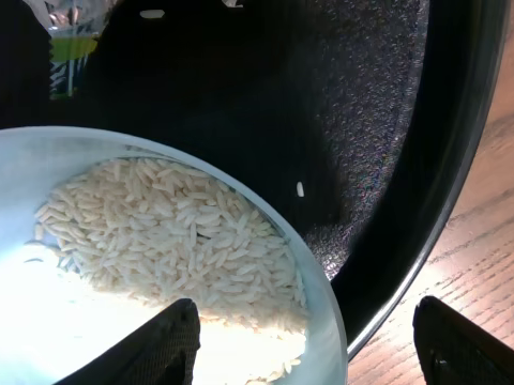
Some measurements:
The sideways correction needed to align the end effector with the white bowl @ (23, 347) is 9 centimeters to the left.
For the fingers to point right at the white bowl @ (23, 347), the wrist-cam view says move down.
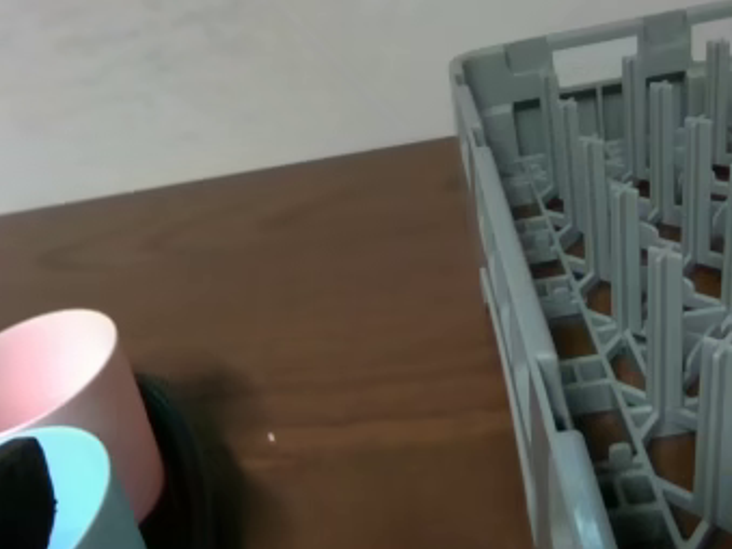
The sideways correction needed to align the end effector with the round black tray @ (186, 524) is 9 centimeters to the left.
For the fingers to point right at the round black tray @ (186, 524), the wrist-cam view says move down.
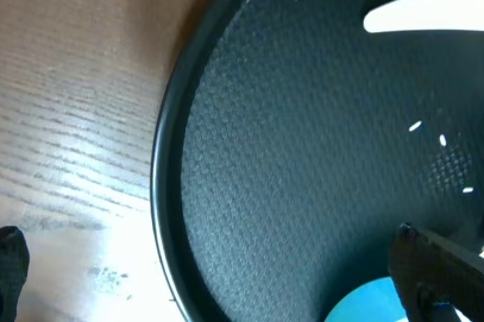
The sideways correction needed to align the end effector with the round black tray @ (295, 171) is 5 centimeters to the right.
